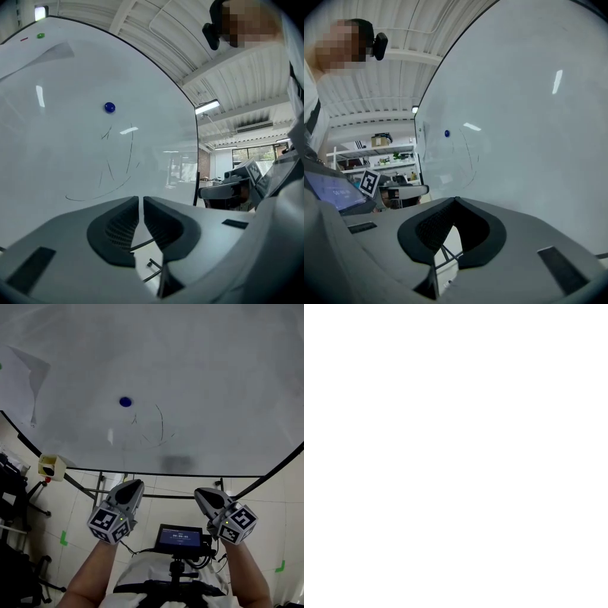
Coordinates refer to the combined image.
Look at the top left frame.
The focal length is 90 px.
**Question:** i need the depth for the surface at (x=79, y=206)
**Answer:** 14.6 centimetres

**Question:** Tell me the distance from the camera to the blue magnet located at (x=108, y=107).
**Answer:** 20.9 centimetres

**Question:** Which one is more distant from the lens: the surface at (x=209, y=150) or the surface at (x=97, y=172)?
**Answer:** the surface at (x=209, y=150)

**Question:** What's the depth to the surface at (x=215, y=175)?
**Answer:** 541.5 centimetres

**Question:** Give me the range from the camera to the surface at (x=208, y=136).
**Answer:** 447.4 centimetres

